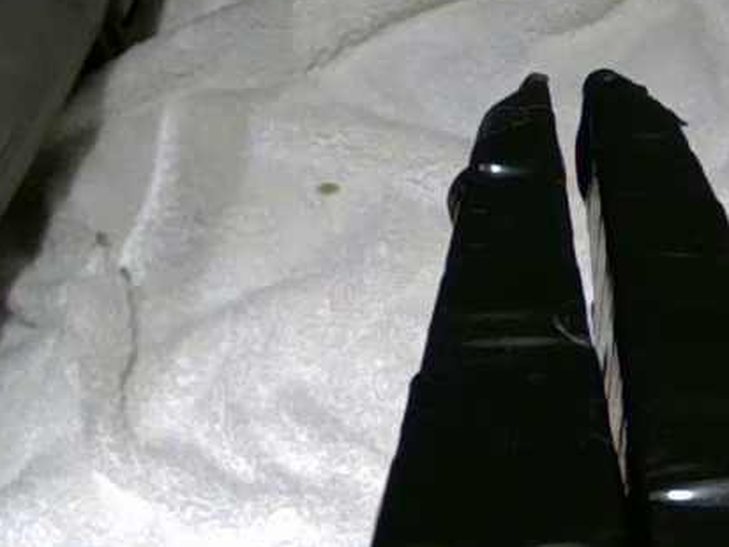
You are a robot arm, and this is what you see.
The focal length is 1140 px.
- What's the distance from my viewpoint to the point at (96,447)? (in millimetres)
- 340 mm
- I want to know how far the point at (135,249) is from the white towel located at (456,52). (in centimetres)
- 14.3 cm
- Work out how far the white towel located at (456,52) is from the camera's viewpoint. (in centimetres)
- 43.7 cm
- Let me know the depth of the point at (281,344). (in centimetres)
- 35.5 cm
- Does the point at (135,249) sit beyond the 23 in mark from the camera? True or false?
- False
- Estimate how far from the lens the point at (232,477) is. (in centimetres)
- 33.1 cm
